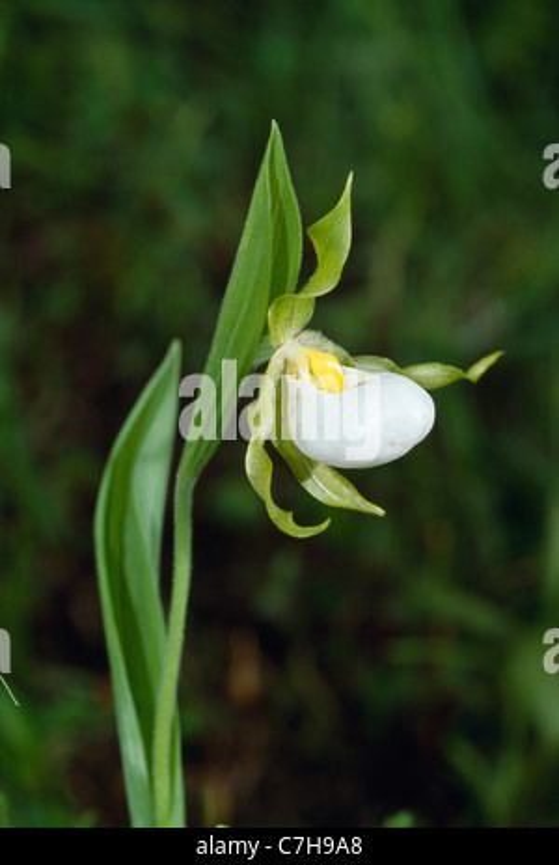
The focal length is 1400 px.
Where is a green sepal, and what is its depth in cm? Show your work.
Pixel: (429, 370)
Endpoints: (354, 364), (485, 371)
Apparent span = √((485 − 354)² + (371 − 364)²) = 131 px
True span ≈ 1.9 cm
Depth = focal length × true span / apparent span = 1400 × 1.9 / 131 = 20.3 cm
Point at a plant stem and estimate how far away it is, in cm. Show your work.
Pixel: (172, 653)
Endpoints: (161, 824), (183, 459)
Apparent span = √((183 − 161)² + (824 − 459)²) = 366 px
True span ≈ 5.2 cm
Depth = focal length × true span / apparent span = 1400 × 5.2 / 366 = 19.9 cm
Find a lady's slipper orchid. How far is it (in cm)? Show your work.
Pixel: (336, 394)
Endpoints: (325, 528), (351, 178)
Apparent span = √((351 − 325)² + (528 − 178)²) = 351 px
True span ≈ 5.1 cm
Depth = focal length × true span / apparent span = 1400 × 5.1 / 351 = 20.3 cm
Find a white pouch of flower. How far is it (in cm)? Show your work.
Pixel: (358, 418)
Endpoints: (287, 420), (433, 416)
Apparent span = √((433 − 287)² + (420 − 416)²) = 146 px
True span ≈ 2.0 cm
Depth = focal length × true span / apparent span = 1400 × 2.0 / 146 = 19.2 cm
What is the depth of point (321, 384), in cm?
20.5
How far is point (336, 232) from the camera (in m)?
0.192
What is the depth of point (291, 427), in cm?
20.5
